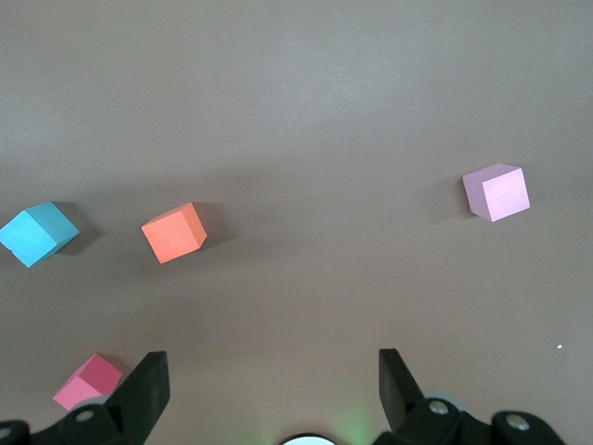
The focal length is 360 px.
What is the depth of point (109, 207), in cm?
54.1
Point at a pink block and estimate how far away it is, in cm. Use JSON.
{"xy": [495, 189], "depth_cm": 50.0}
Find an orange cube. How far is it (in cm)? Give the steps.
Position in the image: (176, 234)
Edge pixels: (165, 213), (185, 254)
Apparent size = sqrt((185 - 165)^2 + (254 - 213)^2) = 46 px
Actual size ≈ 6.3 cm
Depth = focal length * actual size / apparent size = 360 * 6.3 / 46 = 49.3 cm
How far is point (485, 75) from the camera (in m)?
0.514
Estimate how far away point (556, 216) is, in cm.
57.9
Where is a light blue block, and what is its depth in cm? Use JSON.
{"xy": [40, 231], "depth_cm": 48.3}
